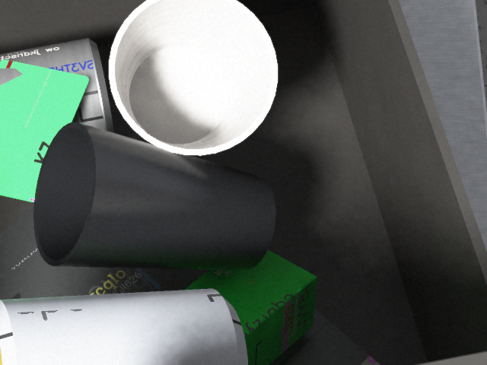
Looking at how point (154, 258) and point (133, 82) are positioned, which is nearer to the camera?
point (154, 258)

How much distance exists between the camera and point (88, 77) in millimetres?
922

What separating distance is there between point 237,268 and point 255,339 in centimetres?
3.8

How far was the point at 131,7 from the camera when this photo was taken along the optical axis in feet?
3.268

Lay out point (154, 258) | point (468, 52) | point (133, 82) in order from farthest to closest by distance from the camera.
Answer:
point (468, 52)
point (133, 82)
point (154, 258)

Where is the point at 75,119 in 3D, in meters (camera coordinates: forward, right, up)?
(0.923, -0.095, 0.036)

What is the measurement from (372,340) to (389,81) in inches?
5.87

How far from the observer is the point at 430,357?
0.893 m

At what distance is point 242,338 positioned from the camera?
714mm

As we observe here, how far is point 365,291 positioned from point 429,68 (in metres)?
0.165

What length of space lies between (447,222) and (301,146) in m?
0.202

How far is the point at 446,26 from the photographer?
1030 millimetres

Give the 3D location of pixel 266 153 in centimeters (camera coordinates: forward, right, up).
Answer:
(97.6, 1.4, 1.7)

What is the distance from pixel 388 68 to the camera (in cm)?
85.6

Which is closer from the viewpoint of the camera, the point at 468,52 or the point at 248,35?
the point at 248,35

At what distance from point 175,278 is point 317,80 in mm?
168

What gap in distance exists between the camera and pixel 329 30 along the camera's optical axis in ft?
3.292

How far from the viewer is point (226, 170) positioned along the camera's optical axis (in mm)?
840

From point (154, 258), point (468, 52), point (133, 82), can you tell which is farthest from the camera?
point (468, 52)

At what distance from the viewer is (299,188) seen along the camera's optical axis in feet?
3.160

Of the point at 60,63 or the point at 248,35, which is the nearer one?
the point at 248,35

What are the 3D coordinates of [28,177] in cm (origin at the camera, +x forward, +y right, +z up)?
(88.3, -11.6, 0.3)

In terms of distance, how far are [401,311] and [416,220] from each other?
79 millimetres
